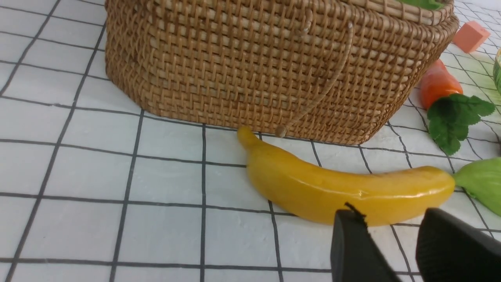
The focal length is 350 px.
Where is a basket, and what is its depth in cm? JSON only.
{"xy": [301, 69], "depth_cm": 24.5}
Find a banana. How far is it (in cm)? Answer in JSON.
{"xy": [310, 190], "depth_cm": 22.5}
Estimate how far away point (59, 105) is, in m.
0.261
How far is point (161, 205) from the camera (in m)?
0.227
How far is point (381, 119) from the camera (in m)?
0.287
